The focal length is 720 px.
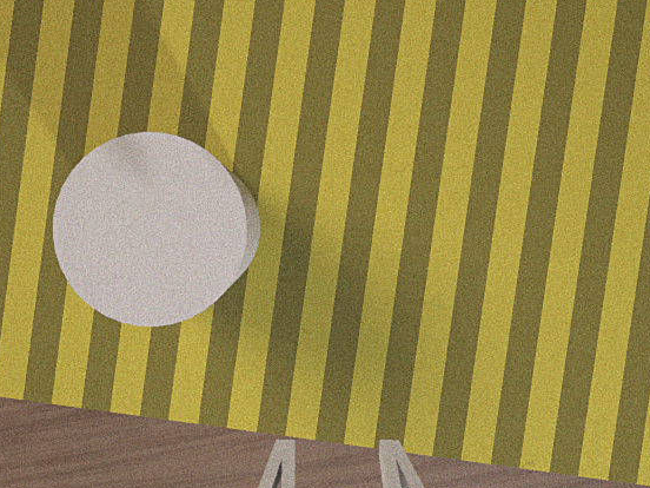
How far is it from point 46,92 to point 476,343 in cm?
18.7

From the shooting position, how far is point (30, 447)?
268 millimetres

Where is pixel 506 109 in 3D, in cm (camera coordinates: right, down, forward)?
(6.8, -5.0, 27.3)

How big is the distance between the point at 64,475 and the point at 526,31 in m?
0.241

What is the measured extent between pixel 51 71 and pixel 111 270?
0.116 meters

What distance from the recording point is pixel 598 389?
0.911 ft

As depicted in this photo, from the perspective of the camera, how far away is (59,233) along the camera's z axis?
0.605 feet

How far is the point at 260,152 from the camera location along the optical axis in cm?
26.9

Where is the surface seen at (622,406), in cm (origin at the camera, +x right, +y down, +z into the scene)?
(11.2, 6.1, 27.8)

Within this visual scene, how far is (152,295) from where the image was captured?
7.33 inches

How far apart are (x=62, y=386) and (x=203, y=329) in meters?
0.057

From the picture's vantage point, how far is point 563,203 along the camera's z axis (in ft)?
0.902

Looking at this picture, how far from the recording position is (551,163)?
0.900 ft

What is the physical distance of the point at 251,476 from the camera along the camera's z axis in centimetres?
27.3
